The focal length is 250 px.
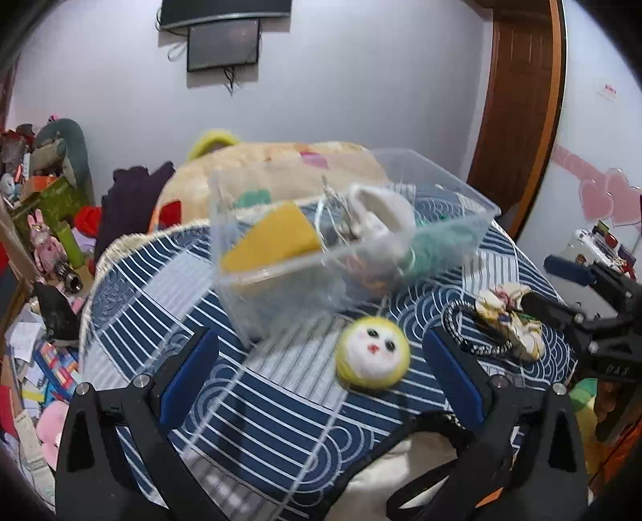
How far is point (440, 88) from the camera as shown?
142.8 cm

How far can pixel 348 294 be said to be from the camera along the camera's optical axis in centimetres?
18.3

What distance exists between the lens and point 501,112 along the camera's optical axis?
138.1 cm

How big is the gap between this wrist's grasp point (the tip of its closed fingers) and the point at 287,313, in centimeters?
4.5

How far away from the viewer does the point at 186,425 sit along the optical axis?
0.405 ft

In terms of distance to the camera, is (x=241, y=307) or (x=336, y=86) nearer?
(x=241, y=307)

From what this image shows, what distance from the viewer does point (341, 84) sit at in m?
1.263

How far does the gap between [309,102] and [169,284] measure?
1461 millimetres

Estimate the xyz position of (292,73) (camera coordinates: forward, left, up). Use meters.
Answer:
(1.134, 0.172, 1.090)

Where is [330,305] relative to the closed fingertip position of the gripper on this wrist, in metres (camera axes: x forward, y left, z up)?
(0.053, -0.007, 0.001)

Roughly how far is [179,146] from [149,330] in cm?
143.0

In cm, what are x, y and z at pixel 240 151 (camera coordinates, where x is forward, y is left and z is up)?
(68.6, 25.3, 33.7)

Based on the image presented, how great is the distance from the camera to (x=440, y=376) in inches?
3.33

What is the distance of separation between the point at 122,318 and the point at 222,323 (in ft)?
0.379

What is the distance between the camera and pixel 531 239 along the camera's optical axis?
98.3 cm

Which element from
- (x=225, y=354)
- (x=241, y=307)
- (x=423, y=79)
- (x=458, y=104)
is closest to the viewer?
(x=241, y=307)

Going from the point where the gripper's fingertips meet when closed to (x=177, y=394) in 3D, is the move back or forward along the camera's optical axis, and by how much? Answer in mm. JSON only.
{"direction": "back", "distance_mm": 68}

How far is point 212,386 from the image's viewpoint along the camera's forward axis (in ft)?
0.488

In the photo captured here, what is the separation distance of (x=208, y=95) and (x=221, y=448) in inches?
59.98

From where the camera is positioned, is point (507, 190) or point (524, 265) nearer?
point (524, 265)

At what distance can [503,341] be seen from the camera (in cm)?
15.7

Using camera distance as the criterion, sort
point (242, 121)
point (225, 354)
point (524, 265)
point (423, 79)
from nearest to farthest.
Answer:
point (225, 354) → point (524, 265) → point (242, 121) → point (423, 79)

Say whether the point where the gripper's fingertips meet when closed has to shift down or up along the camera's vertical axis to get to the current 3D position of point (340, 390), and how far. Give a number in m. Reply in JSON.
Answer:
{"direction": "down", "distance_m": 0.055}

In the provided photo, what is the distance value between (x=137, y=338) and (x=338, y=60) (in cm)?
164.0

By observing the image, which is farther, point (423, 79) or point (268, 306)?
point (423, 79)

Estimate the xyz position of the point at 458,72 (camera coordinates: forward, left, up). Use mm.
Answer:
(1347, -1116, 1535)

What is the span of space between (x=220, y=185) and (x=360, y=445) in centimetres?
26.4
